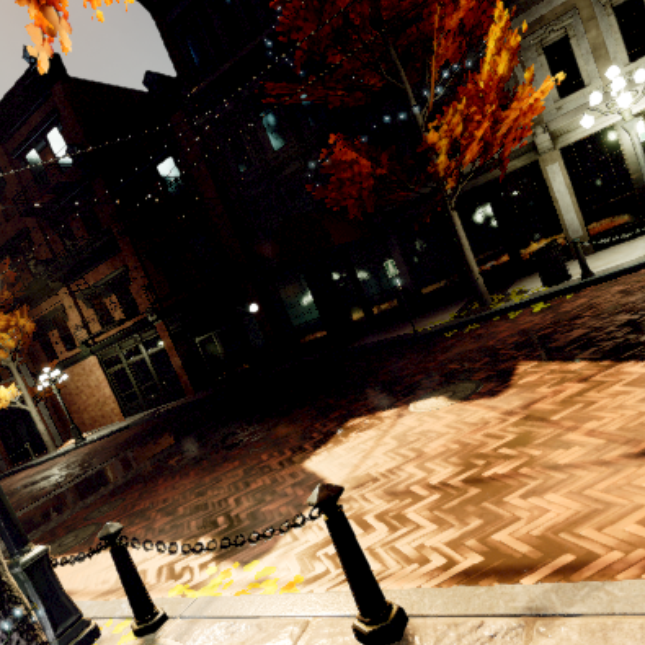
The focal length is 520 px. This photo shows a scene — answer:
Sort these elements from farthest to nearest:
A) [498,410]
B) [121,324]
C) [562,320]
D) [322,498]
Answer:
[121,324] → [562,320] → [498,410] → [322,498]

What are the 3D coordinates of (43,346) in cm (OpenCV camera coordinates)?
(-1481, 138, 2660)

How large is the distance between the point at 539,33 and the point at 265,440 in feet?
42.5

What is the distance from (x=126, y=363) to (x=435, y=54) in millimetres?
18290

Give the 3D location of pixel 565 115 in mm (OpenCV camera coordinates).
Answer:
(6236, -5265, 14645)

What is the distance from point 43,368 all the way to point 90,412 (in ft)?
10.6

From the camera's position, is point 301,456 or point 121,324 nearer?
point 301,456

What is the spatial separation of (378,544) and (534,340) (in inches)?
222

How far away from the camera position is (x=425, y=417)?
22.2 ft

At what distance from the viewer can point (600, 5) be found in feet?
46.6

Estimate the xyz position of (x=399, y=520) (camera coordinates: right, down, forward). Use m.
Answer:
(0.62, 1.65, 4.23)

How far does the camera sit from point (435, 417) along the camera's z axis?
6.61 meters

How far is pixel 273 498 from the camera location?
19.3 feet

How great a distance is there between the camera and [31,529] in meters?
9.25

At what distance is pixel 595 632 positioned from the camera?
87.8 inches

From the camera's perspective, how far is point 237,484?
7033mm

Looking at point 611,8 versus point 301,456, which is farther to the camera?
point 611,8

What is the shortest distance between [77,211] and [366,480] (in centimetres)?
2214

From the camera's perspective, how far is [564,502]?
11.8 feet

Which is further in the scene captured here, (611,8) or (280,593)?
(611,8)

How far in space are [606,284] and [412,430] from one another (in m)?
6.53

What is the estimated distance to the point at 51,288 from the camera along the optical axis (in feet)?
82.5

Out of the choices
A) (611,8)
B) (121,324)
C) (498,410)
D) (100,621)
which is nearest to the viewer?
(100,621)
